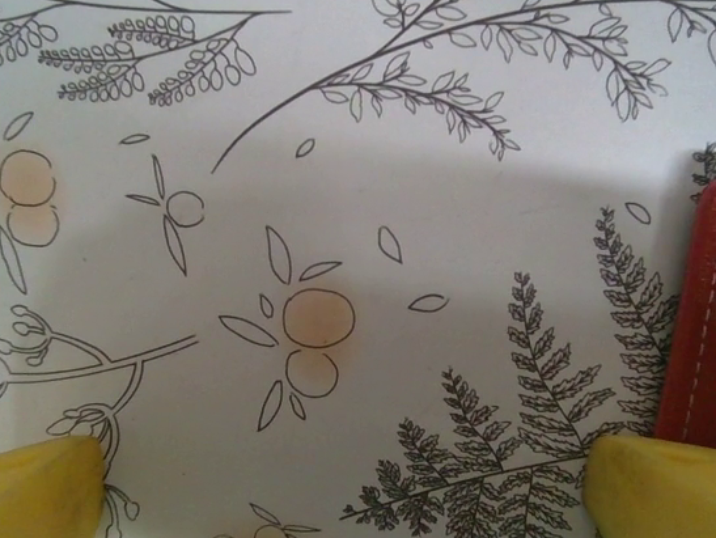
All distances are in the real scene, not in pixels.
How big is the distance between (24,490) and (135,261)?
0.129 feet

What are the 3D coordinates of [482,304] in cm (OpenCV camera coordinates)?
(2.2, 0.6, 9.0)

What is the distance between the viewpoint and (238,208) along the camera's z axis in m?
0.090

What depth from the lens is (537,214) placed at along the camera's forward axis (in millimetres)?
88

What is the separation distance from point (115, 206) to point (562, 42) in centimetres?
8.2

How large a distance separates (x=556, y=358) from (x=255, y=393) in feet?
0.178

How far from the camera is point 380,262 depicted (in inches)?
3.53

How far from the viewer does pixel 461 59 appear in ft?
0.282

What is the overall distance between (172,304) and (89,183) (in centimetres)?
2.6

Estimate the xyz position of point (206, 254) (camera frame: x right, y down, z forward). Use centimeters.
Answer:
(-2.7, -0.3, 9.0)

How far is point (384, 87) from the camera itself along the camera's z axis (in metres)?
0.087

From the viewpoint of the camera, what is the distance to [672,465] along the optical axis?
3.00 inches

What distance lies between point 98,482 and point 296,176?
2.53 inches

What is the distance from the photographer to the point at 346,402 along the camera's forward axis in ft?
0.303

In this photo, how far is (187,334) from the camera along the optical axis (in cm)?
9.2

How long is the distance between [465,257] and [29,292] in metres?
0.079

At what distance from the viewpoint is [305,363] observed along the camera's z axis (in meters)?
0.092

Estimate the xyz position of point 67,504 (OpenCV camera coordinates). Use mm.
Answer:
(-45, 37, 78)
